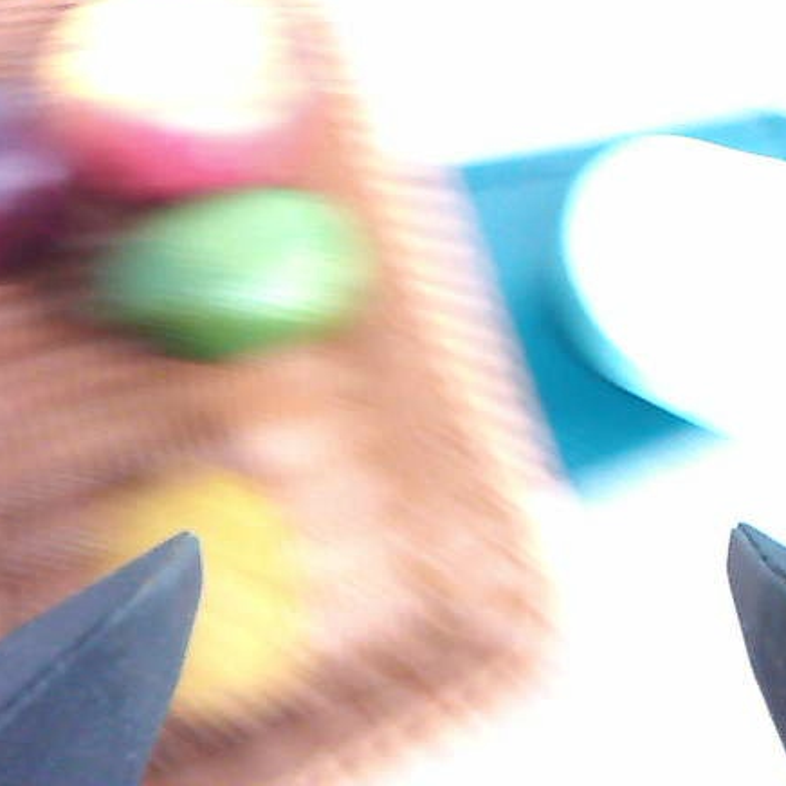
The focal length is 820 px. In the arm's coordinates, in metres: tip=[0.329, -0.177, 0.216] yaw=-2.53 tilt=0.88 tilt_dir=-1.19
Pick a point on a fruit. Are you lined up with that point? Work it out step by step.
Fruit: at (220, 276)
Where the gripper would land if lowered straight down: (334, 682)
Error right in the image ~ -0.052 m
Error up in the image ~ 0.118 m
Image right, in the arm's axes = (cos(yaw), sin(yaw)) = (cos(-2.53), sin(-2.53)) = (-0.819, -0.574)
Image up, in the arm's axes = (-sin(yaw), cos(yaw)) = (0.574, -0.819)
Move = error right * image right + error up * image up = -0.052 * (-0.819, -0.574) + 0.118 * (0.574, -0.819) = (0.110, -0.067) m
Target = tip + move = (0.329, -0.177) + (0.110, -0.067) = (0.439, -0.244) m
Distance to move = sqrt(0.110**2 + (-0.067)**2) = 0.129 m
Lined up (within 0.02 m)? 0.129 >= 0.02, so no
